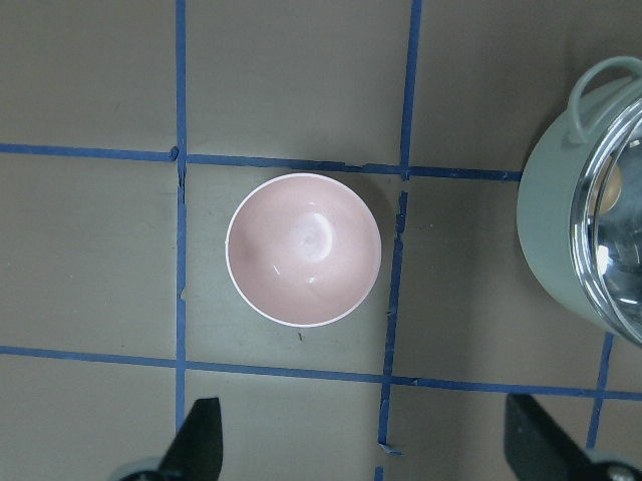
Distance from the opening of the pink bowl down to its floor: 6.2 centimeters
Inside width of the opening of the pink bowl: 14.0 centimeters
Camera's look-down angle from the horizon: 80 deg
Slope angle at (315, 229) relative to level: 1 deg
